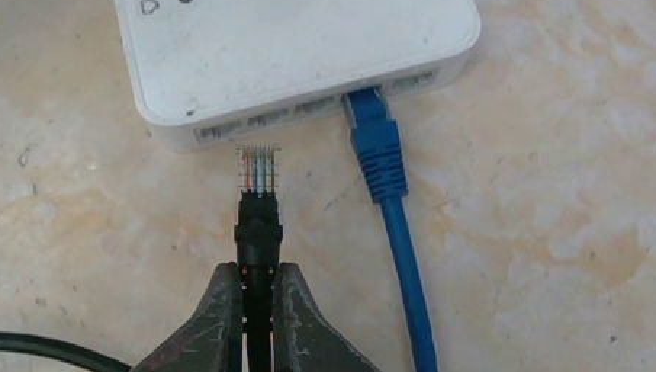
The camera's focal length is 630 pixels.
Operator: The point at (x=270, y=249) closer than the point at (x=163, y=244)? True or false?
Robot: True
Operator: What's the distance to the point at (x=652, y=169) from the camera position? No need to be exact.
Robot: Approx. 20 centimetres
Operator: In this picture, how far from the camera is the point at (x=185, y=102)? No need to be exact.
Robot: Approx. 18 centimetres
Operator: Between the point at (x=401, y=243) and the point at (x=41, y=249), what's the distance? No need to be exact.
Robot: Approx. 11 centimetres
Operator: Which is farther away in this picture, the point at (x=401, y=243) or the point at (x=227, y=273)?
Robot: The point at (x=401, y=243)
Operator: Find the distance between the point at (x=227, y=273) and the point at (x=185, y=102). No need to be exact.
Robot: Approx. 6 centimetres
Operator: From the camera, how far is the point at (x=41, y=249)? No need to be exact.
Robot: Approx. 18 centimetres
